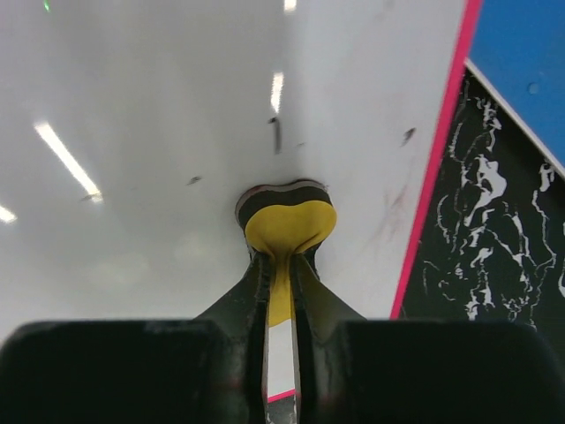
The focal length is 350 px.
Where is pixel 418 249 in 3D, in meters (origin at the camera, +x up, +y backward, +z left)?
(-0.028, -0.285, -0.110)

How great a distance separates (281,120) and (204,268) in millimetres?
78

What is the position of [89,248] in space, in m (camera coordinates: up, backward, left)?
(-0.014, -0.146, 0.083)

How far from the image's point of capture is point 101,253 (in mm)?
149

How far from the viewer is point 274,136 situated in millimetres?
135

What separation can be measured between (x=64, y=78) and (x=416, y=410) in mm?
122

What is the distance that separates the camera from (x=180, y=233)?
5.99 inches

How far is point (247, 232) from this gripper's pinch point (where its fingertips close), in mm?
25

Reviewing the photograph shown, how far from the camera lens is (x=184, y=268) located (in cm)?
16.2

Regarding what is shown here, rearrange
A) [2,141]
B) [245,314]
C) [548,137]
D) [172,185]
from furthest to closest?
[548,137]
[172,185]
[2,141]
[245,314]

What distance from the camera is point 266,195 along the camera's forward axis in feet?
0.446

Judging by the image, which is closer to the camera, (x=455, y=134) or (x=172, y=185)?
(x=172, y=185)

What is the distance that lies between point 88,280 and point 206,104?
3.80 inches

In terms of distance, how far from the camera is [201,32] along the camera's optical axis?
0.110m

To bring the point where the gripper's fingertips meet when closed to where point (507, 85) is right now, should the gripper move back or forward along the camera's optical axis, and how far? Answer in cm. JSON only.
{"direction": "forward", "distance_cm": 10.4}

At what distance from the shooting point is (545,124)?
0.862ft

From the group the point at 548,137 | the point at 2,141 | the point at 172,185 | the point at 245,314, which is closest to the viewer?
the point at 245,314

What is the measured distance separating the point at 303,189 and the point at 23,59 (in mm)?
97

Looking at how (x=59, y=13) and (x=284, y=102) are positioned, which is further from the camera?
(x=284, y=102)

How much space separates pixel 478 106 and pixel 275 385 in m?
0.260

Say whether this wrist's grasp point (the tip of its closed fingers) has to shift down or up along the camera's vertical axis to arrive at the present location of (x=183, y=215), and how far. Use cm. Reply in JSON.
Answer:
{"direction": "up", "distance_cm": 2.0}

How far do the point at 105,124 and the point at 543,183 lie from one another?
1.081 feet

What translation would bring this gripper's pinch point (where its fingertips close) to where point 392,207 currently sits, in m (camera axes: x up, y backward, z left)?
(0.024, -0.016, -0.053)

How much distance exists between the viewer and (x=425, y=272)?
289 mm

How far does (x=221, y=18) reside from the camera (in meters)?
0.108

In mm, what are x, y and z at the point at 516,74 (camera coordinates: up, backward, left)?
(105, -253, -171)

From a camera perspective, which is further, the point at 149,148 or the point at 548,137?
the point at 548,137
